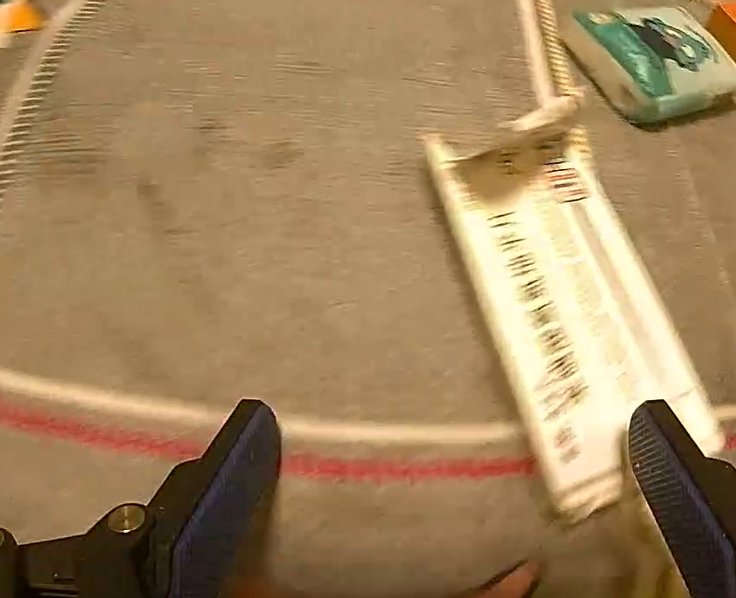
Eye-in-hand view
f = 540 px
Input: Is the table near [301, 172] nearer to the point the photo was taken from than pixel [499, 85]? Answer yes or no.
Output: yes
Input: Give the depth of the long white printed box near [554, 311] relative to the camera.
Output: ~0.145 m
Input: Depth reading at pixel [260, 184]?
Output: ~0.158 m
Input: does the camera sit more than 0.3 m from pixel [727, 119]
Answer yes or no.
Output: no
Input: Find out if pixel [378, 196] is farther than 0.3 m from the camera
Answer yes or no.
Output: no
